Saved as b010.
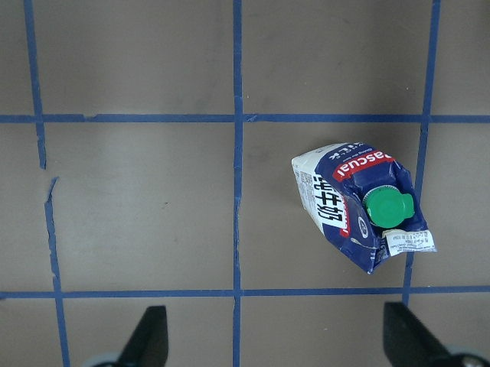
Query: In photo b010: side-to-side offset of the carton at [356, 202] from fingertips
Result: 7 centimeters to the right
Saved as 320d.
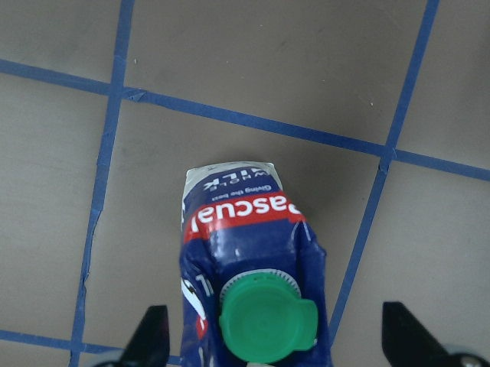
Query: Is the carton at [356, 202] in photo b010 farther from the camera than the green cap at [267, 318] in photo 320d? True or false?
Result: true
